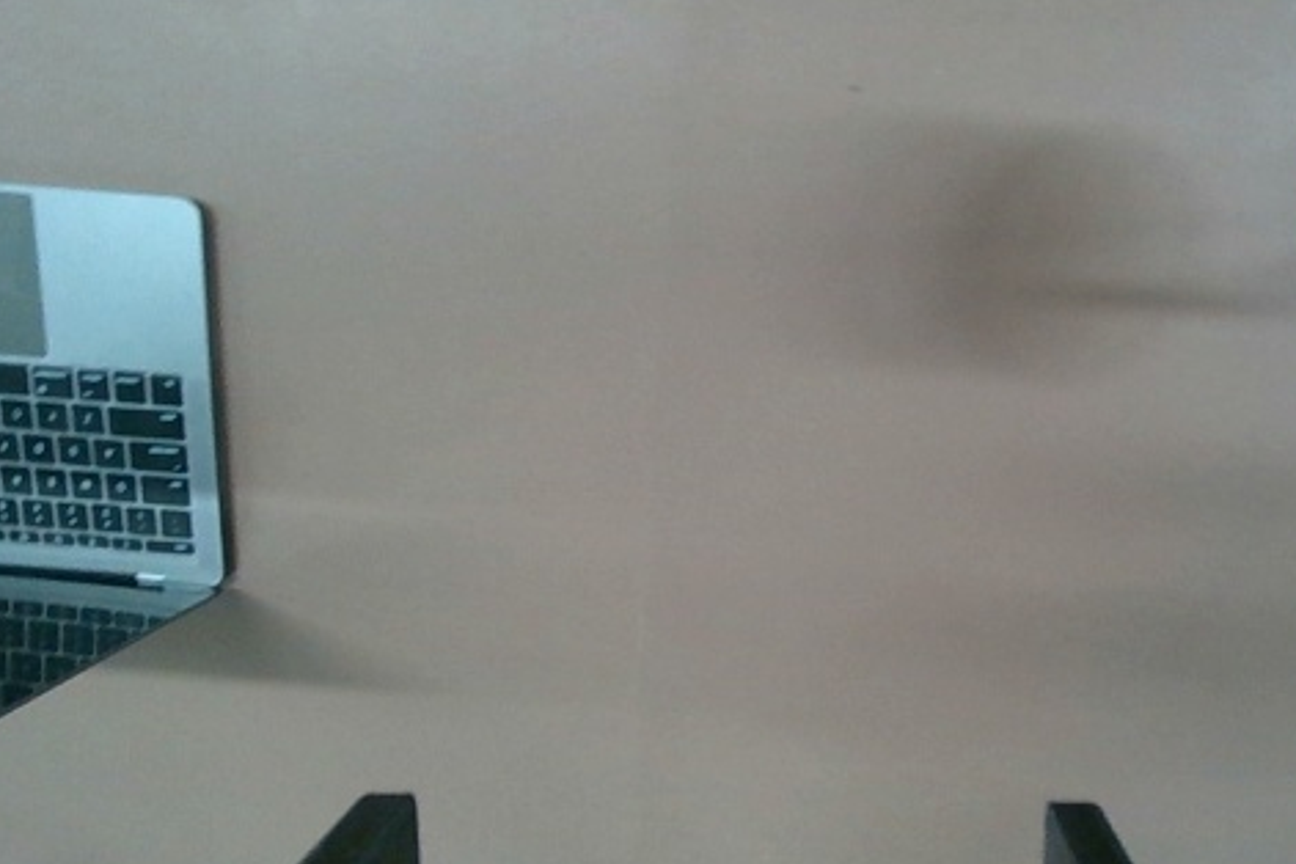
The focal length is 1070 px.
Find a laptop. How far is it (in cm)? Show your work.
Location: (72, 447)
Edges: (75, 191), (75, 672)
Span in pixels = 672 - 191 = 481 px
Real span ≈ 24.0 cm
Depth = focal length × real span / span in pixels = 1070 × 24.0 / 481 = 53.4 cm
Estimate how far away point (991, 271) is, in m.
0.544
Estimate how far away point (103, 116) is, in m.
0.531
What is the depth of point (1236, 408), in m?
0.559
